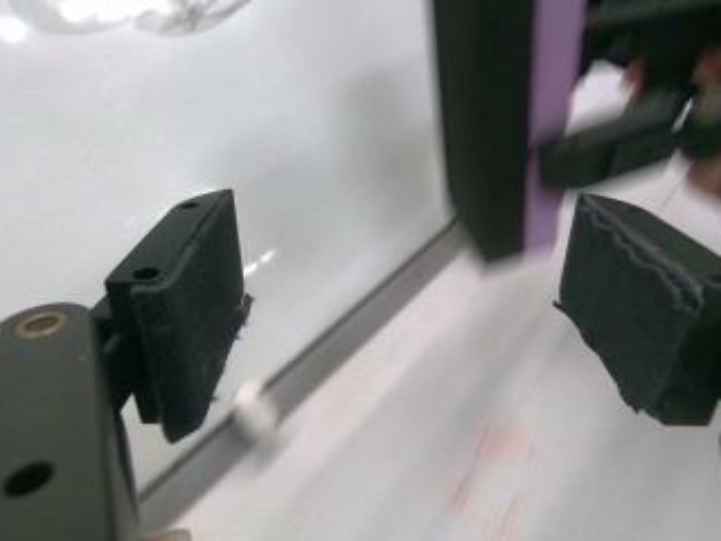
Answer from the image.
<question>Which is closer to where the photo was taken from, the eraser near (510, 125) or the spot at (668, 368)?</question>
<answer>spot at (668, 368)</answer>
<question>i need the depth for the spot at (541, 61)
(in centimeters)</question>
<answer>12.9</answer>
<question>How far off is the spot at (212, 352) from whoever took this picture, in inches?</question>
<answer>3.6</answer>
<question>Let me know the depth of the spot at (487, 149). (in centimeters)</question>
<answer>14.3</answer>
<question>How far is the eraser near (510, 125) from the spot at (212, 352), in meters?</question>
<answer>0.102</answer>
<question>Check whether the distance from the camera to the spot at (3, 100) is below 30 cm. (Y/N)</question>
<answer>Y</answer>
